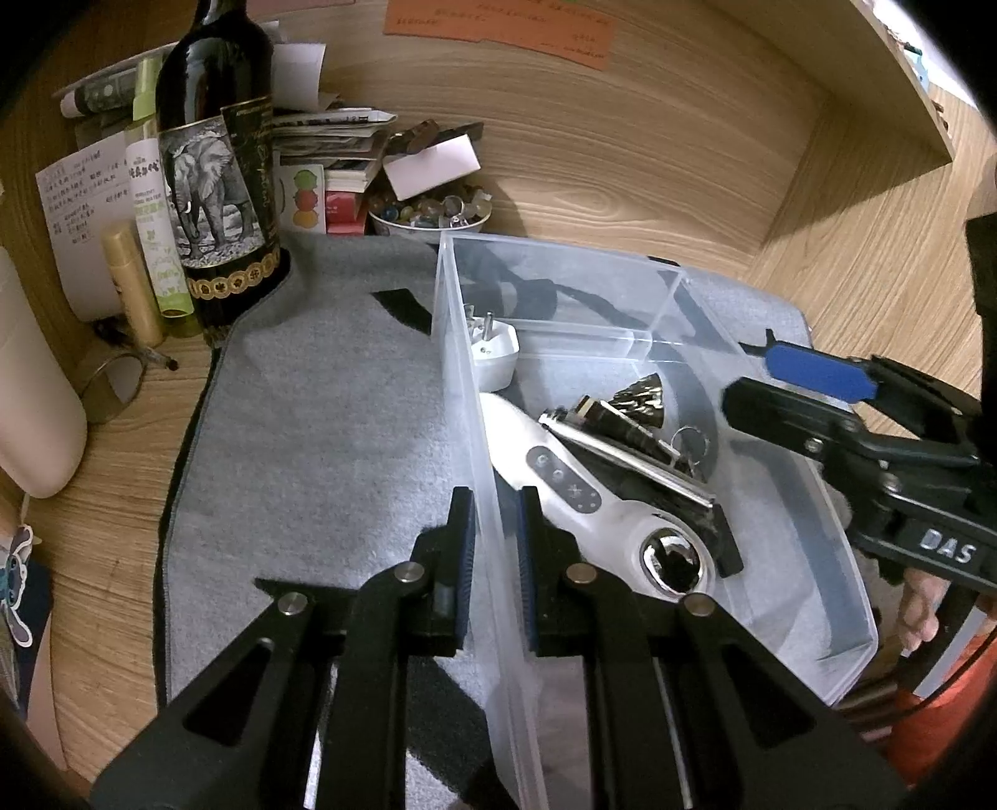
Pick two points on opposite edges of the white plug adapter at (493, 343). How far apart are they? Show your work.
Actual size ~ 4.3 cm
Opposite edges: (488, 312), (502, 389)
Size in the image = sqrt((502 - 488)**2 + (389 - 312)**2) = 78 px
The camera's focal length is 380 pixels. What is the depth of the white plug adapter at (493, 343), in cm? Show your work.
Distance = focal length * actual size / size in the image = 380 * 4.3 / 78 = 20.9 cm
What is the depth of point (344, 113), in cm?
18.9
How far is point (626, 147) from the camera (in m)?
0.325
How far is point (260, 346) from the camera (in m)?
0.198
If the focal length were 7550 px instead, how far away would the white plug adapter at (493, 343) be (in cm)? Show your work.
Distance = focal length * actual size / size in the image = 7550 * 4.3 / 78 = 416.2 cm
